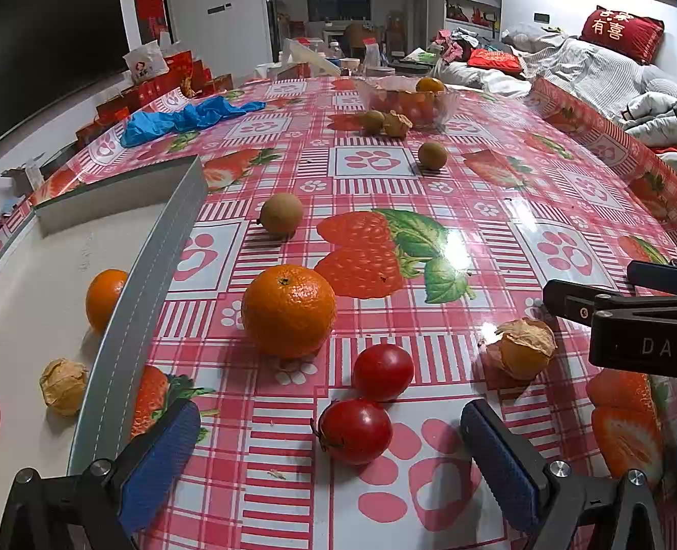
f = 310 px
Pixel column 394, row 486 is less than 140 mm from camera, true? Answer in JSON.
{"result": true}
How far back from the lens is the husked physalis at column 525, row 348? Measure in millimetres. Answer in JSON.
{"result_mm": 106}
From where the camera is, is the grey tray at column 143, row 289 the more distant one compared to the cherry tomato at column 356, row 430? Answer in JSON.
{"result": true}
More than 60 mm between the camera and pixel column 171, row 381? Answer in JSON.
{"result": true}
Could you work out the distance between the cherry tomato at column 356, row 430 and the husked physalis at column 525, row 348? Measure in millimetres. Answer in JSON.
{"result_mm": 74}
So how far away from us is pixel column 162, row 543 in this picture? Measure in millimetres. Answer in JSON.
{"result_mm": 70}
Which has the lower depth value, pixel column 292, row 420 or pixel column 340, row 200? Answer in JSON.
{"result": "pixel column 292, row 420"}
